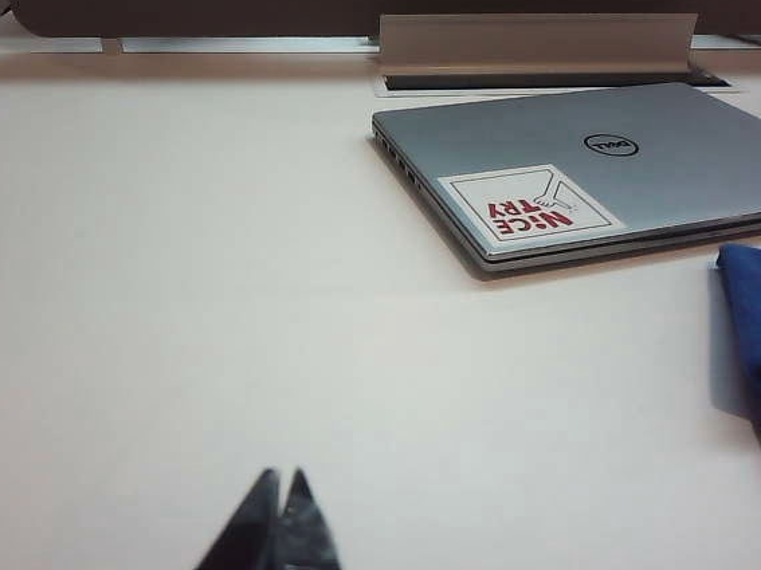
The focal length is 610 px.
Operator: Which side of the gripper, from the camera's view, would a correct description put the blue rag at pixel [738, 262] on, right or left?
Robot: right
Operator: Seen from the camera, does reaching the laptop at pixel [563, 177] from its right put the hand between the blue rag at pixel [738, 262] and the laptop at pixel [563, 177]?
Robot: yes
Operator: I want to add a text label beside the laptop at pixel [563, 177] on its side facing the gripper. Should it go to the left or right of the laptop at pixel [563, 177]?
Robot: left
